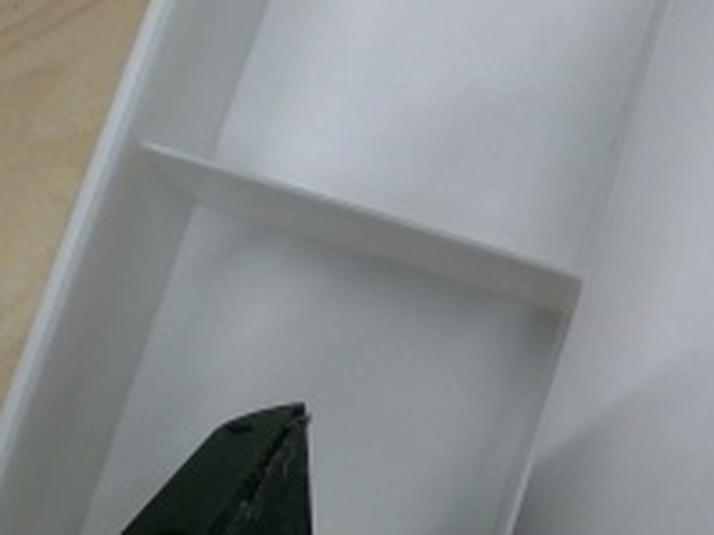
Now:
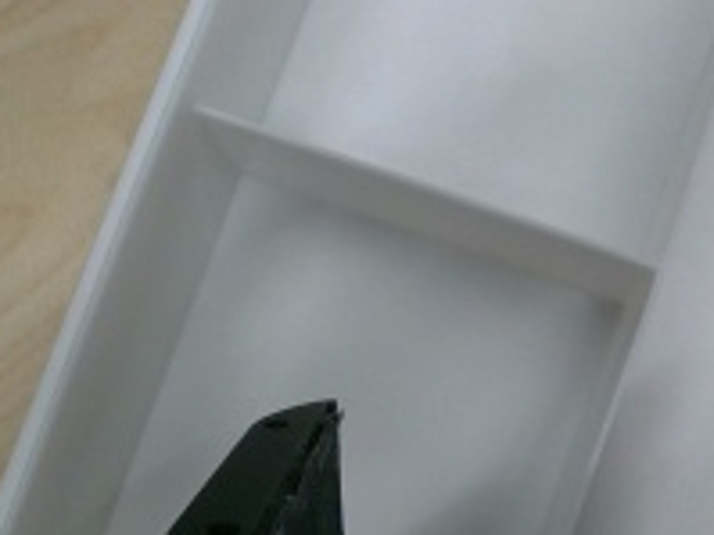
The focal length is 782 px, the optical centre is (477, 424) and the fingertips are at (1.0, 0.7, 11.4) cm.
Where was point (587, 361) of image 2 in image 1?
[529, 369]
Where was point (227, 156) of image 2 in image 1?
[178, 188]
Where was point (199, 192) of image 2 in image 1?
[152, 223]
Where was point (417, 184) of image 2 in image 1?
[355, 211]
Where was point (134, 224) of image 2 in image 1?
[88, 255]
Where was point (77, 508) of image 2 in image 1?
[42, 528]
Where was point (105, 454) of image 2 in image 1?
[69, 475]
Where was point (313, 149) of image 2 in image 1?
[260, 180]
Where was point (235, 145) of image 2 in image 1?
[185, 178]
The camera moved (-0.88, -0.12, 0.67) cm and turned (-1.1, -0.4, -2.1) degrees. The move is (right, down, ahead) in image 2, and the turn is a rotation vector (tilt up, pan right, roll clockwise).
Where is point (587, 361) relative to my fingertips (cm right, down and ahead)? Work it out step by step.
In image 1: (529, 369)
Lens distortion: small
Without the rotation = (529, 369) rotated by (1.1, 0.4, 2.1) degrees = (537, 356)
Shift in x = 537 - 587 = -50 px
Pixels from centre = 537 - 477 = 60 px
Depth = (focal length * move right - pixels from centre * move ahead) / shift = (782 * (-0.88) - 60 * 0.67) / (-50) = (-688.16 - 40.2) / (-50) = -728.36 / (-50) = 14.6 cm
Right of the camera = (x - centre x) * depth / focal length = (587 - 477) * 14.6 / 782 = 2.1 cm
Down from the camera = (y - centre y) * depth / focal length = (361 - 424) * 14.6 / 782 = -1.2 cm
Offset = (right, down, depth) - fingertips = (2.1, -1.2, 14.6) - (1.0, 0.7, 11.4) = (1.1, -1.9, 3.2) cm
Between the fingers? no
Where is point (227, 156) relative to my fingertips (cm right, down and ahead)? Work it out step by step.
In image 1: (178, 188)
Lens distortion: small
Without the rotation = (178, 188) rotated by (1.1, 0.4, 2.1) degrees = (192, 161)
Shift in x = 192 - 227 = -35 px
Pixels from centre = 192 - 477 = -285 px
Depth = (focal length * move right - pixels from centre * move ahead) / shift = (782 * (-0.88) - (-285) * 0.67) / (-35) = (-688.16 - (-190.95)) / (-35) = -497.21 / (-35) = 14.2 cm
Right of the camera = (x - centre x) * depth / focal length = (227 - 477) * 14.2 / 782 = -4.5 cm
Down from the camera = (y - centre y) * depth / focal length = (156 - 424) * 14.2 / 782 = -4.9 cm
Offset = (right, down, depth) - fingertips = (-4.5, -4.9, 14.2) - (1.0, 0.7, 11.4) = (-5.5, -5.6, 2.8) cm
Between the fingers? no
